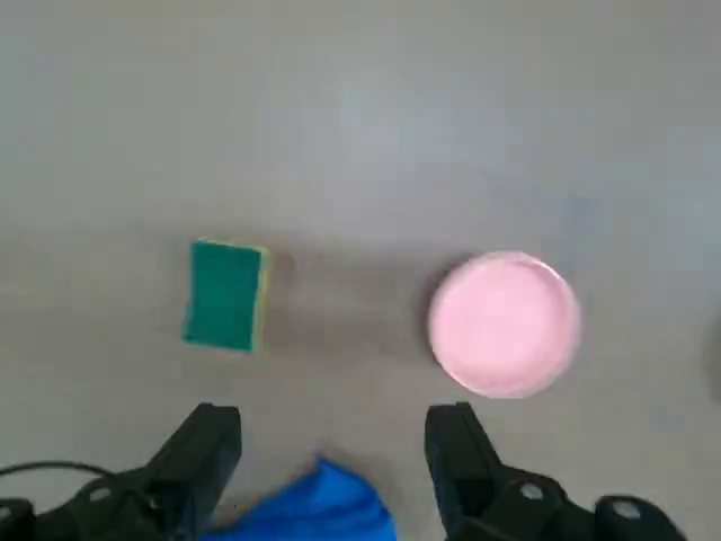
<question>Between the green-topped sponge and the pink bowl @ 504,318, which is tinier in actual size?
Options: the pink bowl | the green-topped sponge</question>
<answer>the green-topped sponge</answer>
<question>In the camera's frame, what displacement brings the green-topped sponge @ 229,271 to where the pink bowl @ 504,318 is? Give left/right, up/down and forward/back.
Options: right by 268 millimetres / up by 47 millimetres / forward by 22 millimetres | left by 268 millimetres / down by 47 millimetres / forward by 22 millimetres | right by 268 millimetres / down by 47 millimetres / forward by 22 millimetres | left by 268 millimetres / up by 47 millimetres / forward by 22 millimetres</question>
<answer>right by 268 millimetres / down by 47 millimetres / forward by 22 millimetres</answer>
